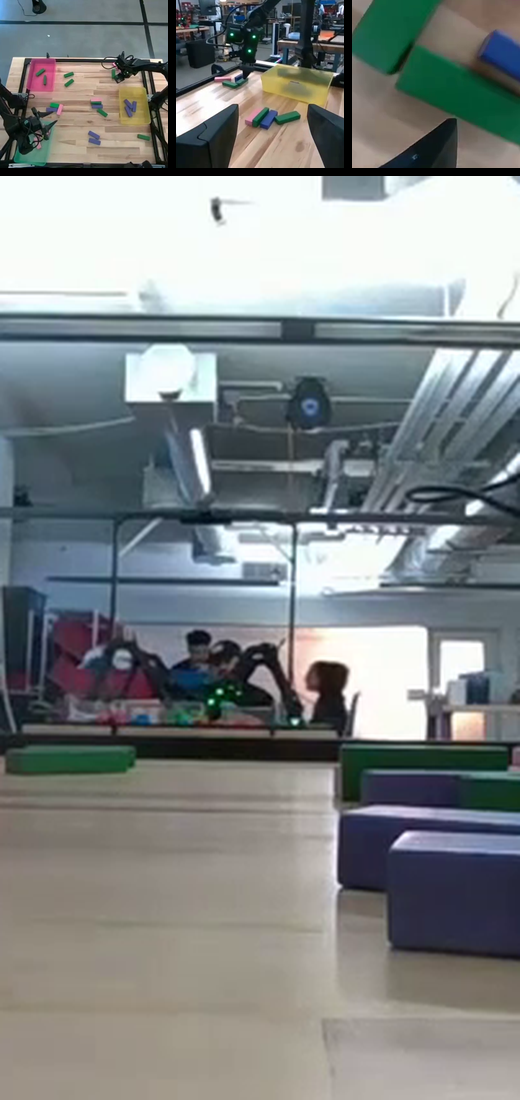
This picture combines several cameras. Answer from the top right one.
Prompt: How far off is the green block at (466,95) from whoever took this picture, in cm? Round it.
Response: 12

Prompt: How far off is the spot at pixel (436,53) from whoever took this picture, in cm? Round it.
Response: 14

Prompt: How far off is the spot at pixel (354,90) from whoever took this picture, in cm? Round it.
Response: 14

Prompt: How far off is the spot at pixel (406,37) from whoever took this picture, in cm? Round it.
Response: 12

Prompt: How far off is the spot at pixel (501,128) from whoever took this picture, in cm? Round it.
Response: 13

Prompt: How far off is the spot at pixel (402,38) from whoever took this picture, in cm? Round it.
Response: 12

